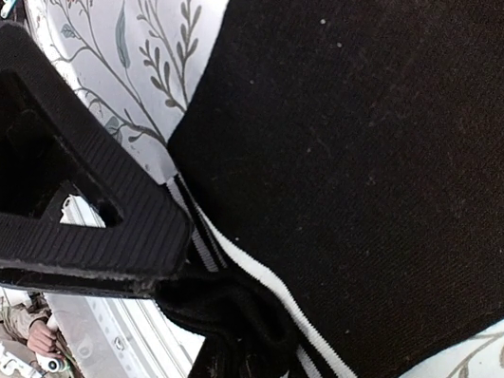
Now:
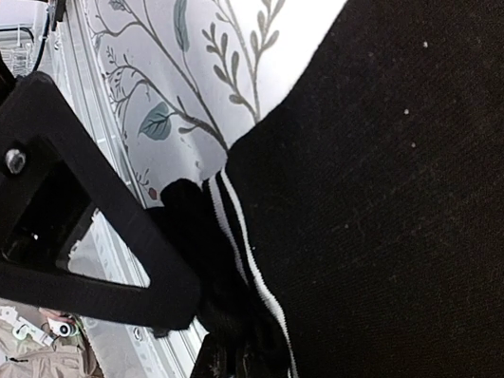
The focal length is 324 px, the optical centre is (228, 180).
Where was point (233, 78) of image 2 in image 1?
[166, 85]
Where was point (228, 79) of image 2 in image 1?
[163, 87]
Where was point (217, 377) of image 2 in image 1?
on the gripper
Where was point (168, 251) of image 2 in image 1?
moved
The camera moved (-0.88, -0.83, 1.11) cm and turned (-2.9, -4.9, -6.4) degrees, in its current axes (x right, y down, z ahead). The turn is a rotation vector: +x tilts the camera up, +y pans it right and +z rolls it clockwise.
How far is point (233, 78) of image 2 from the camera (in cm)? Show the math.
In image 1: (166, 85)
Lens distortion: small
With the camera's turn undone = (166, 85) rotated by (2.9, 4.9, 6.4) degrees = (205, 63)
Parallax in x = 205 - 233 = -28 px
Pixels from centre = 205 - 228 = -23 px
Depth = (focal length × move right - pixels from centre × move ahead) / parallax = (324 × (-0.88) - (-23) × 1.11) / (-28) = (-285.12 - (-25.53)) / (-28) = -259.59 / (-28) = 9.3 cm
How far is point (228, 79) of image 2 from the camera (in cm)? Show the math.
In image 1: (163, 87)
Lens distortion: small
With the camera's turn undone = (163, 87) rotated by (2.9, 4.9, 6.4) degrees = (202, 65)
Parallax in x = 202 - 228 = -26 px
Pixels from centre = 202 - 228 = -26 px
Depth = (focal length × move right - pixels from centre × move ahead) / parallax = (324 × (-0.88) - (-26) × 1.11) / (-26) = (-285.12 - (-28.86)) / (-26) = -256.26 / (-26) = 9.9 cm
